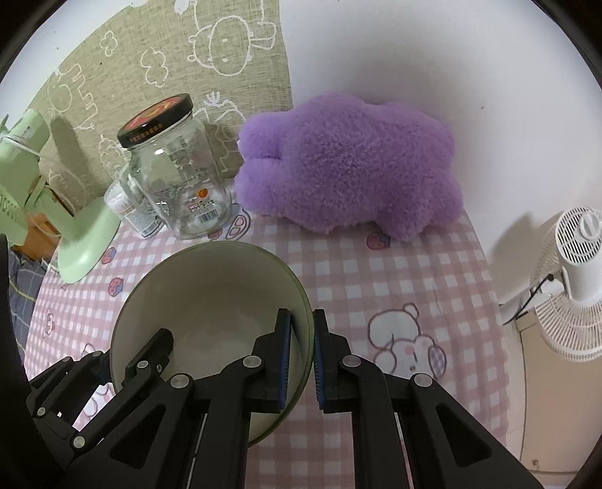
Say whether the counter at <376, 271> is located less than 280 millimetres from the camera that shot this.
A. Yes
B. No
A.
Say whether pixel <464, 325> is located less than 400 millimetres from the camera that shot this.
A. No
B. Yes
B.
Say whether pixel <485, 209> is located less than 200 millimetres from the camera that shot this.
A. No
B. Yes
A.
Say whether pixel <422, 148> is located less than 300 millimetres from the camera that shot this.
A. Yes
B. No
A.
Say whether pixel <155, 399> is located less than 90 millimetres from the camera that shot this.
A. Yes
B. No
A.
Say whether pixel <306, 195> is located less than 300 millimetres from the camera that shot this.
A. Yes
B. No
A.
